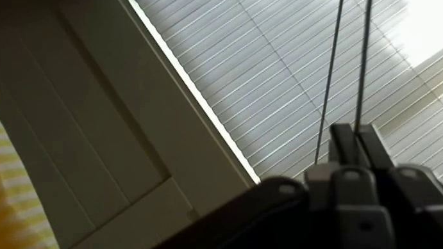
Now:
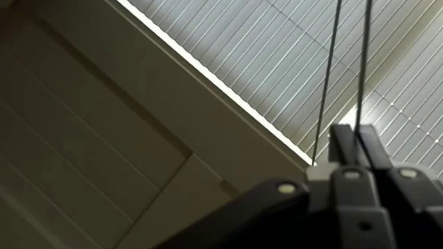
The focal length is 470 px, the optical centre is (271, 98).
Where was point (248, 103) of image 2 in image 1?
[235, 143]
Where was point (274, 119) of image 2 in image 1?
[256, 164]
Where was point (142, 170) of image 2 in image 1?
[118, 181]
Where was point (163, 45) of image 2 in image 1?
[170, 69]
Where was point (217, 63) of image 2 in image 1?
[216, 99]
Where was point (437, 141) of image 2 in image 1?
hidden
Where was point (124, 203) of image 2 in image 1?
[92, 209]
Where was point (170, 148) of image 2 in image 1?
[151, 166]
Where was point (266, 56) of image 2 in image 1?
[263, 103]
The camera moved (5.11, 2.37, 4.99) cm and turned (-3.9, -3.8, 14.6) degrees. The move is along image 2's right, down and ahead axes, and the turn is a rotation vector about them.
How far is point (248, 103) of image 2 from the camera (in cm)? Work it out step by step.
Match in image 1: (235, 143)
Lens distortion: small
Corrected for the turn = (235, 143) rotated by (3.9, 3.8, -14.6) degrees = (274, 115)
Shift in x = 274 − 248 = 26 px
Pixels from centre = 274 − 271 = 3 px
Depth = (focal length × move right − pixels from centre × move ahead) ÷ shift = (470 × 5.11 − 3 × 4.99) ÷ 26 = (2401.7 − 14.97) ÷ 26 = 2386.73 ÷ 26 = 91.8 cm
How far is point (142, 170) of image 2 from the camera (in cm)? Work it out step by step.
Match in image 1: (118, 181)
Lens distortion: small
Corrected for the turn = (118, 181) rotated by (3.9, 3.8, -14.6) degrees = (174, 178)
Shift in x = 174 − 142 = 32 px
Pixels from centre = 174 − 271 = -97 px
Depth = (focal length × move right − pixels from centre × move ahead) ÷ shift = (470 × 5.11 − (-97) × 4.99) ÷ 32 = (2401.7 − (-484.03)) ÷ 32 = 2885.73 ÷ 32 = 90.2 cm
